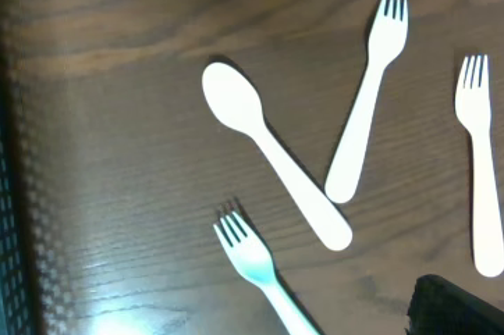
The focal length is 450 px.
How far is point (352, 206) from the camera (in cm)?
32.6
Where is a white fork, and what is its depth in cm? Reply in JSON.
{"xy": [387, 36], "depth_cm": 32.5}
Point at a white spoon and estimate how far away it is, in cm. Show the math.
Pixel: (230, 93)
Endpoints: (209, 66), (337, 249)
Apparent size = sqrt((337 - 209)^2 + (249 - 66)^2) = 223 px
Real size ≈ 15.7 cm
Distance from the camera = focal length * real size / apparent size = 450 * 15.7 / 223 = 31.7 cm
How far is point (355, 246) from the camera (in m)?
0.33
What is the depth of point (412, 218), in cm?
32.7
